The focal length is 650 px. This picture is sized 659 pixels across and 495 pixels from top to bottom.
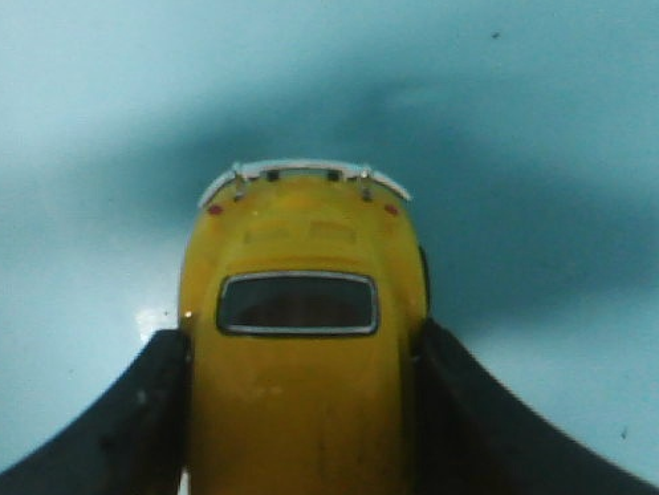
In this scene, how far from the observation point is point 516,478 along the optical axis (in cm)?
7.4

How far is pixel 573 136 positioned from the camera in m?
0.142

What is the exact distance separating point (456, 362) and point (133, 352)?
87mm

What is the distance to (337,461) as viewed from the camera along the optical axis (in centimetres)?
9.9

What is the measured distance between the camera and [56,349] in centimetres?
15.9

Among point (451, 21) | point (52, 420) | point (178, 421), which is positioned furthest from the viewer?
point (52, 420)

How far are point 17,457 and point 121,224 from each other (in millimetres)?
67

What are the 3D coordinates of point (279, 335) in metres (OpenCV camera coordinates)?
(-0.008, 0.014, 0.101)

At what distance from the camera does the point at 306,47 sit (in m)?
0.141

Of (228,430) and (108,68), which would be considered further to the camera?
(108,68)

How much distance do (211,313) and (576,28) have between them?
0.312 ft

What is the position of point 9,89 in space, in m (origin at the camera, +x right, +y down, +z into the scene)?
(-0.073, -0.036, 0.147)

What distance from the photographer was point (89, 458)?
2.68 inches

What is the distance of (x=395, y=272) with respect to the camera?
11.9 cm

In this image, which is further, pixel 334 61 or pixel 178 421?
pixel 334 61

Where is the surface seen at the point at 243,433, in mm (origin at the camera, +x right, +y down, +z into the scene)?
(-13, 28, 98)

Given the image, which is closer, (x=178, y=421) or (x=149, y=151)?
(x=178, y=421)

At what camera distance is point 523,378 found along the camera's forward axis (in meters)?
0.154

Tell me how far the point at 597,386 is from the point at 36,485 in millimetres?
128

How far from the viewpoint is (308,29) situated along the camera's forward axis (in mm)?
140

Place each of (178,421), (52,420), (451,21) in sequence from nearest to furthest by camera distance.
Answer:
(178,421) < (451,21) < (52,420)

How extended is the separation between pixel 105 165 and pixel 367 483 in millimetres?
93

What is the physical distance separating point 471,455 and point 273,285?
40 mm
